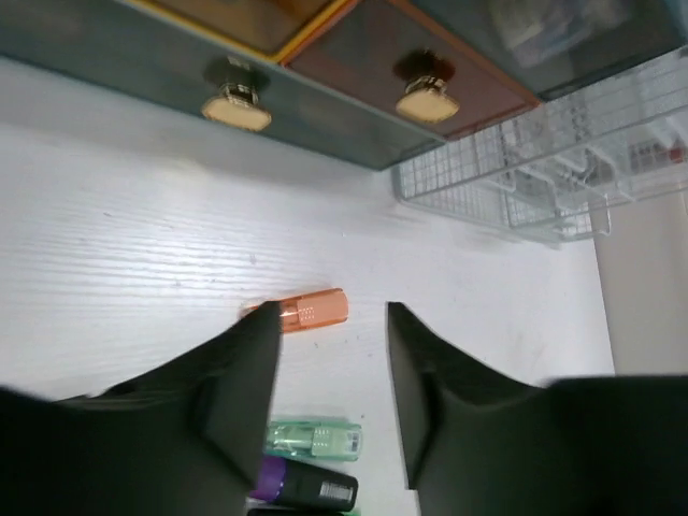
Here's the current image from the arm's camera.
With x increasing to the right across the image, is the x-coordinate of the brass drawer knob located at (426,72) less than that of the purple cap located at (273,470)? no
Coming at the purple cap located at (273,470) from the side opposite the brass drawer knob: is that the right or left in the camera image? left
